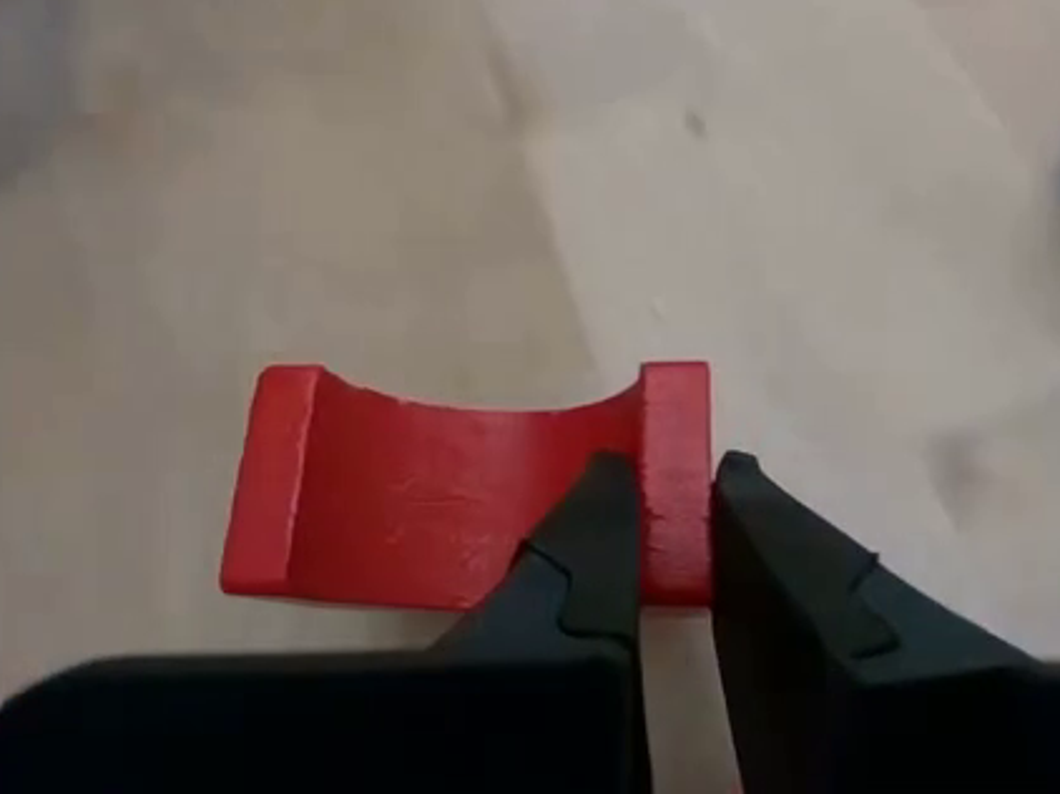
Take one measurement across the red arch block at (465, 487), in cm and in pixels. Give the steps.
Actual size ≈ 5.9 cm
Edges: (236, 489), (706, 486)
Apparent size = sqrt((706 - 236)^2 + (489 - 486)^2) = 470 px
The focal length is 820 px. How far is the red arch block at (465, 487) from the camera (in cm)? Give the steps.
Depth = focal length * actual size / apparent size = 820 * 5.9 / 470 = 10.3 cm
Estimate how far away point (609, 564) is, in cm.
7.3
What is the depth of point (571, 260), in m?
0.167
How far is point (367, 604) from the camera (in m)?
0.108
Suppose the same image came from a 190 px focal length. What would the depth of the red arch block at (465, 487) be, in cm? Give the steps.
Depth = focal length * actual size / apparent size = 190 * 5.9 / 470 = 2.4 cm
